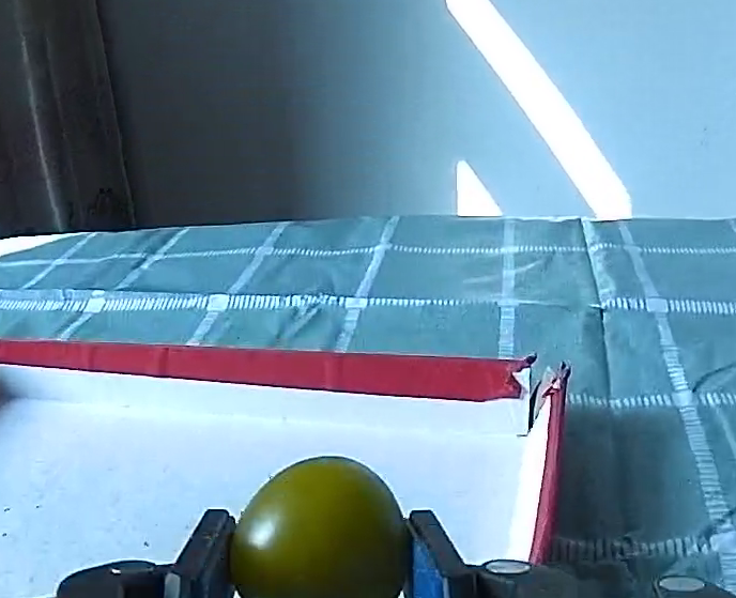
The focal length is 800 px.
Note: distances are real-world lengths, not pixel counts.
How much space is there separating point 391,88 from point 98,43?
0.540 metres

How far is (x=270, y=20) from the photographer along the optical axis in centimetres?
118.4

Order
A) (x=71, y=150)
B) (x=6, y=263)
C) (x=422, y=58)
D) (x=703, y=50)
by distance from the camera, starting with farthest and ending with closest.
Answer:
(x=71, y=150), (x=422, y=58), (x=703, y=50), (x=6, y=263)

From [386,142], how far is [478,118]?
15.3cm

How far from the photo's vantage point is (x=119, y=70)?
4.351ft

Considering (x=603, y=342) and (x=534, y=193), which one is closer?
(x=603, y=342)

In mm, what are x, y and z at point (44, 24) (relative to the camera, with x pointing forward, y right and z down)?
(1242, -548, -480)

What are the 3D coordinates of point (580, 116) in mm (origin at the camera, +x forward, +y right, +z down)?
(1043, 289, -249)

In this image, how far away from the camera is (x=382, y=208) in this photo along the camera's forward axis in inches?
48.74

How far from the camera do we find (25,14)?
116.4cm

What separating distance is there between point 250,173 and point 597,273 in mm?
887

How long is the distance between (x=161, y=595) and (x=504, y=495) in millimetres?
229

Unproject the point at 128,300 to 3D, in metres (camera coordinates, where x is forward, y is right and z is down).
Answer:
(0.517, -0.159, 0.000)

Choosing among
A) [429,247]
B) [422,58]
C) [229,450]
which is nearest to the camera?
[229,450]

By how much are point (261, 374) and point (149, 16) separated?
107.9 cm

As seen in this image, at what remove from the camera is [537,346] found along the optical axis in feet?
1.391

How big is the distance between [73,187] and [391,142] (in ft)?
1.872

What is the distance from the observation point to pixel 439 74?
1.109 metres

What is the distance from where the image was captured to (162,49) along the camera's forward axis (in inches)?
50.29

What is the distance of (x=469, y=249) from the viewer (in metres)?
0.567

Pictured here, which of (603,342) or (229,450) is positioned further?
(603,342)

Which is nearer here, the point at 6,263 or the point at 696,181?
the point at 6,263

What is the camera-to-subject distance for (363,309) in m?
0.482
